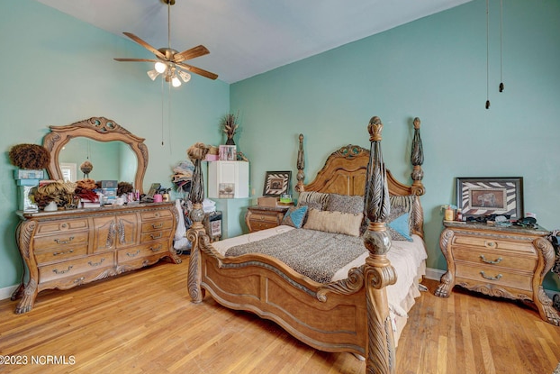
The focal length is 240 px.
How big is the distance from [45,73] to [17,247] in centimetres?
205

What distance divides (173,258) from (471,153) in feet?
13.9

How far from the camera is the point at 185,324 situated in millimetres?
2169

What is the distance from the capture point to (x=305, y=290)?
1.78 metres

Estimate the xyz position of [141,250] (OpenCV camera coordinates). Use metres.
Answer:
(-1.89, 0.88, 3.37)

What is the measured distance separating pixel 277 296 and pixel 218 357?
1.92 feet

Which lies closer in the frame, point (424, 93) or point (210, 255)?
point (210, 255)

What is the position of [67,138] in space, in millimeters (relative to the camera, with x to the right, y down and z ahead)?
(-2682, -616, 3112)

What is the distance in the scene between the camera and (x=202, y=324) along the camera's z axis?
7.12ft

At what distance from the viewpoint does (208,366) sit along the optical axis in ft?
5.54

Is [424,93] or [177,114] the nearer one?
[424,93]

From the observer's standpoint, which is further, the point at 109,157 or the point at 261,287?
the point at 109,157

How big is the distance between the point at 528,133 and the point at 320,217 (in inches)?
93.8

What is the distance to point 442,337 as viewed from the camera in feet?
6.36

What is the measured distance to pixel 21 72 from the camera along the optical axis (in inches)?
110

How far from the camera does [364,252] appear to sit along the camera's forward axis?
2.23 metres

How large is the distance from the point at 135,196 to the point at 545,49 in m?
5.24

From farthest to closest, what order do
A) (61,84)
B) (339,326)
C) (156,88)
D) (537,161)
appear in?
(156,88), (61,84), (537,161), (339,326)

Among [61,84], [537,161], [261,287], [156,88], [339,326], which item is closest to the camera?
[339,326]

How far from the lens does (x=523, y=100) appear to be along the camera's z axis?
2.57 meters

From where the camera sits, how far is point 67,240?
8.89 ft

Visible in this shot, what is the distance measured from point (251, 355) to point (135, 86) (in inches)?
155

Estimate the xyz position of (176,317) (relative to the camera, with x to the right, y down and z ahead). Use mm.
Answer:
(-956, 1211, 2284)
